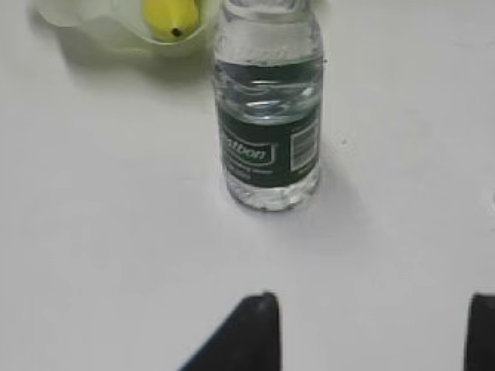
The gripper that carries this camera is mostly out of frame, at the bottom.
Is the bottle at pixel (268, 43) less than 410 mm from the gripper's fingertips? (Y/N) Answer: Y
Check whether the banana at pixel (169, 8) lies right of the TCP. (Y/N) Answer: N
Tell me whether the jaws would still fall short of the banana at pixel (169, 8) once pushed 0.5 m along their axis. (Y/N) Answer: N
